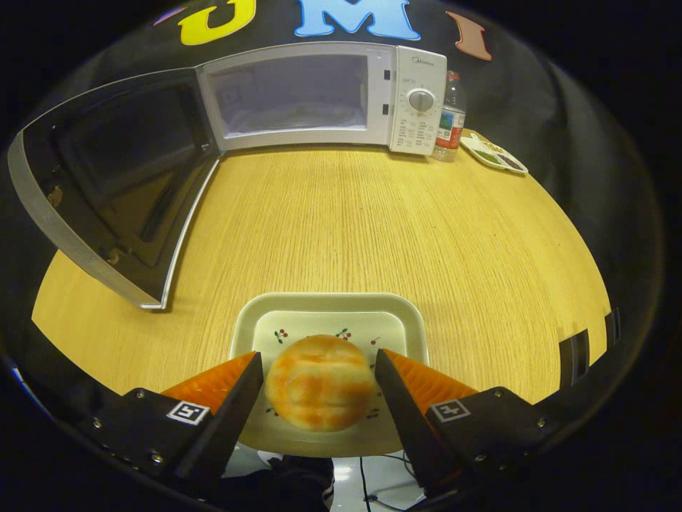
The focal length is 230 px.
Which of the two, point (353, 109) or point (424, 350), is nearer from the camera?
point (424, 350)

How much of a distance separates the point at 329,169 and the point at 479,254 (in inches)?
9.72

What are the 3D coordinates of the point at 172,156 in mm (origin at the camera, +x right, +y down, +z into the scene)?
(-193, -138, 195)

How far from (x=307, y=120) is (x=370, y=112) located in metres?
0.107

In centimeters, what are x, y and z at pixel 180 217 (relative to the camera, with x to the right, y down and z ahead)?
(-17.7, -5.1, 21.1)

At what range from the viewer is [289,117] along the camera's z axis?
316mm

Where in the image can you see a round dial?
[420, 99]

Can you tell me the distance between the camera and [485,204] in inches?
11.48

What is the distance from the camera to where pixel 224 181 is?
317 millimetres

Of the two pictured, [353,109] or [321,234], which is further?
[353,109]

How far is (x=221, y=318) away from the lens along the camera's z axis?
177 millimetres

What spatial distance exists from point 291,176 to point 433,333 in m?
0.296

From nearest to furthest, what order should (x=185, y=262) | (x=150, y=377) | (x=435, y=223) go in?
(x=150, y=377), (x=185, y=262), (x=435, y=223)

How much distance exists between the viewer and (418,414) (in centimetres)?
7.0

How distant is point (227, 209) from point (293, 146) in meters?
0.197

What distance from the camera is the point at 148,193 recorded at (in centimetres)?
15.5

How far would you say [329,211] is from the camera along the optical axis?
0.268m

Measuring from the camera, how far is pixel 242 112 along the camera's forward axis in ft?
0.956
